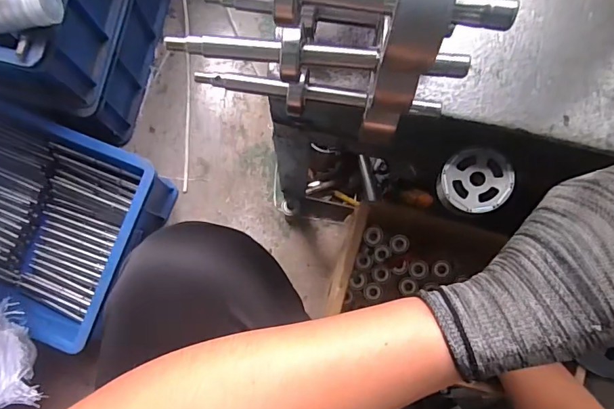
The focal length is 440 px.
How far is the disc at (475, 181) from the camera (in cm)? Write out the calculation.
Opposite edges: (436, 181), (515, 181)
True size ≈ 6.1 cm
Apparent size = 515 - 436 = 79 px
Distance = focal length * true size / apparent size = 440 * 6.1 / 79 = 34.0 cm
